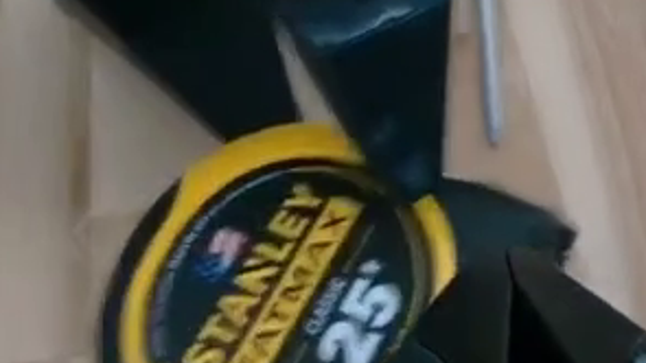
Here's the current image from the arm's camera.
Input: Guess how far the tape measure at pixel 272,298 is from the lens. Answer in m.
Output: About 0.140 metres.
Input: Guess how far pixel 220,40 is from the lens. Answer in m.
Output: About 0.191 metres.
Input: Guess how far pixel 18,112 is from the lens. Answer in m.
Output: About 0.226 metres.
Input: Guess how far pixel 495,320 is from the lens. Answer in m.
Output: About 0.077 metres.
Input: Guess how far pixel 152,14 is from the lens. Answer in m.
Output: About 0.187 metres.
